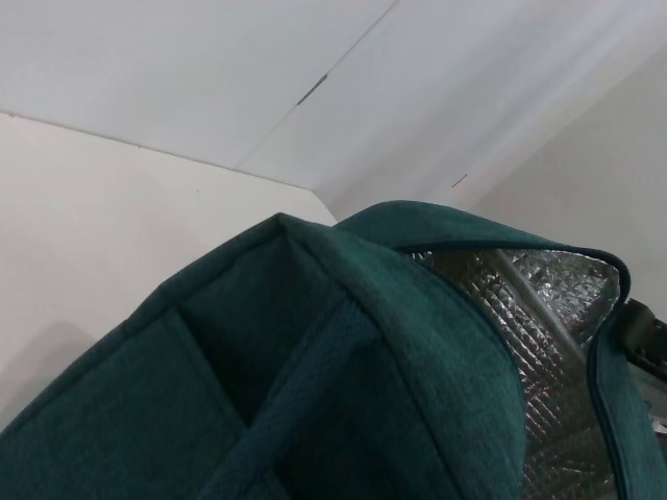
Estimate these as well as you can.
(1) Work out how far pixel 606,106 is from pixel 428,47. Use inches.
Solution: 42.4 in
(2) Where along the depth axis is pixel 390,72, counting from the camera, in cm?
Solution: 72.8 cm
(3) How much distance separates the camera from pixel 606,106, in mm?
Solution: 1630 mm
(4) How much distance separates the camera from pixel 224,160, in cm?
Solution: 66.5 cm
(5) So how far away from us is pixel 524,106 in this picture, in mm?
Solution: 1211 mm
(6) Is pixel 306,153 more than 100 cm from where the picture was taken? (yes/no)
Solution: no
